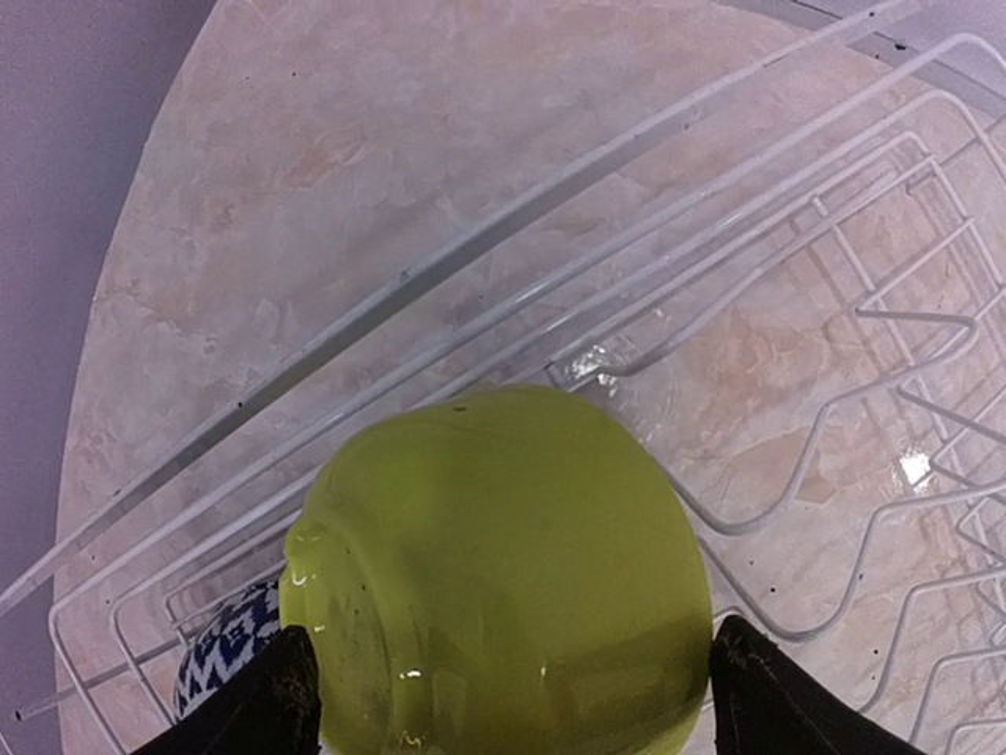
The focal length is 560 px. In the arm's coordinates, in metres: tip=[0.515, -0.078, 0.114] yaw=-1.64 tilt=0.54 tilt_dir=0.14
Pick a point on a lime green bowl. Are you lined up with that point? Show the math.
Lime green bowl: at (494, 582)
Going straight down, the gripper lands at: (511, 653)
Error right in the picture ≈ 0.000 m
Error up in the picture ≈ 0.019 m
Picture right, in the arm's axes = (cos(yaw), sin(yaw)) = (cos(-1.64), sin(-1.64)) = (-0.069, -0.998)
Picture up, in the arm's axes = (-sin(yaw), cos(yaw)) = (0.998, -0.069)
Move = error right × picture right + error up × picture up = 0.000 × (-0.069, -0.998) + 0.019 × (0.998, -0.069) = (0.019, -0.001) m
Target = tip + move = (0.515, -0.078) + (0.019, -0.001) = (0.534, -0.079) m
Length of the move = √(0.019² + (-0.001)²) = 0.019 m
Lined up (within 0.02 m)? 0.019 < 0.02, so yes
